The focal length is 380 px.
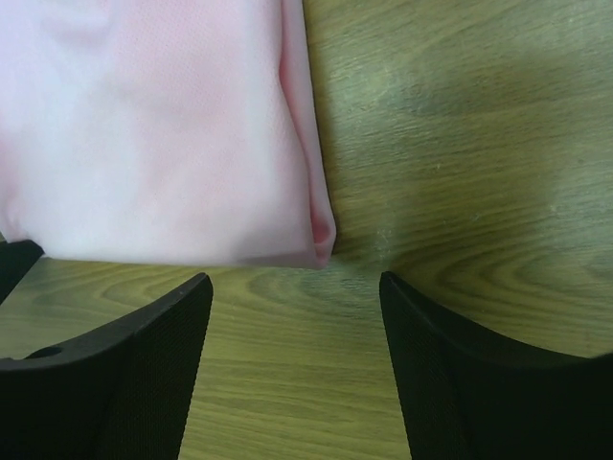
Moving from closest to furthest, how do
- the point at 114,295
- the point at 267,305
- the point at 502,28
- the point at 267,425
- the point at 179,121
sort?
1. the point at 502,28
2. the point at 179,121
3. the point at 267,305
4. the point at 267,425
5. the point at 114,295

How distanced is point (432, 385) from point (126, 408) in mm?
68

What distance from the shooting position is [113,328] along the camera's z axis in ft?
0.30

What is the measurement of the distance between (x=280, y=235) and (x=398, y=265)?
0.05 m

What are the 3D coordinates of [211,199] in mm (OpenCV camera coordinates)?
(-43, -14, 165)

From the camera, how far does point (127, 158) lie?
182 millimetres

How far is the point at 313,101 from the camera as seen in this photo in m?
0.14

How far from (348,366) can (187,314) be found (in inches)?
3.44

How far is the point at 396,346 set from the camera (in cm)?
12.1

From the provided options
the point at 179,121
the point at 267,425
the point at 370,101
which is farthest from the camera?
the point at 267,425

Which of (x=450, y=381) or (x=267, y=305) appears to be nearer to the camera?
(x=450, y=381)

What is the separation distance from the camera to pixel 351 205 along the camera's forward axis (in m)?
0.15

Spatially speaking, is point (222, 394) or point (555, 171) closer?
point (555, 171)

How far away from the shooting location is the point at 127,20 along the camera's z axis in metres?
0.15

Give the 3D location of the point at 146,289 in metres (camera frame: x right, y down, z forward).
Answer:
(-0.098, 0.035, 0.224)

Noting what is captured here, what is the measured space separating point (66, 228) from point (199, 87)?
13.9cm

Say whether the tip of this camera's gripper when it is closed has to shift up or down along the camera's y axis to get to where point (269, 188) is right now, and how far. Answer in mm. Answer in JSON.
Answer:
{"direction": "up", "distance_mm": 37}

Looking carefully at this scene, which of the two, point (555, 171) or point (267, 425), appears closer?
point (555, 171)

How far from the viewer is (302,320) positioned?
178mm

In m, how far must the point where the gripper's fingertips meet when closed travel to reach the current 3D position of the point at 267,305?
0.04

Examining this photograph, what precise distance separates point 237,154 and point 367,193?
0.05m

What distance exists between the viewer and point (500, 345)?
0.249 feet

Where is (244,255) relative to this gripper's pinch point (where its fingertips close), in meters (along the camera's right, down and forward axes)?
(-0.023, -0.009, 0.019)

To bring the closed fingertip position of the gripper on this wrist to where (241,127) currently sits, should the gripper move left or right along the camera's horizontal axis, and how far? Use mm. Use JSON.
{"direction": "left", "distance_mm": 20}

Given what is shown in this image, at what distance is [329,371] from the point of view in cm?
18.1

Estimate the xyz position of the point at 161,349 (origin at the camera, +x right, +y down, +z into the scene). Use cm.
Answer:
(-3.9, 3.1, 9.8)

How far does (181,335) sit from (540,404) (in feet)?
0.31
